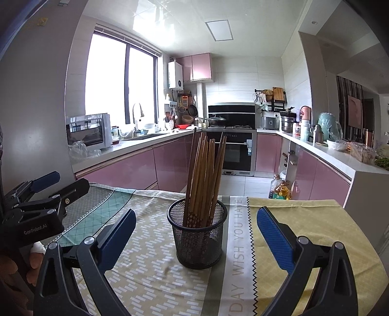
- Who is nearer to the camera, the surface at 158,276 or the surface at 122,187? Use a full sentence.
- Comparing the surface at 158,276 and the surface at 122,187, the smaller distance from the camera belongs to the surface at 158,276.
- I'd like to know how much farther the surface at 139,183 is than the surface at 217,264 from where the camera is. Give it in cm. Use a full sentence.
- Taking the surface at 217,264 as the reference, the surface at 139,183 is farther away by 85.7 centimeters.
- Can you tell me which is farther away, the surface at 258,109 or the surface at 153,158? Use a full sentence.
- Of the surface at 258,109 and the surface at 153,158, the more distant from the viewpoint is the surface at 258,109.
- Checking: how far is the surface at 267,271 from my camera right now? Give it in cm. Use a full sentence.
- The surface at 267,271 has a depth from the camera of 18.1 centimeters.
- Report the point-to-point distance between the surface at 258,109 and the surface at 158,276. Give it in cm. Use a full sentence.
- The vector from the surface at 258,109 to the surface at 158,276 has a length of 285.9 centimeters.
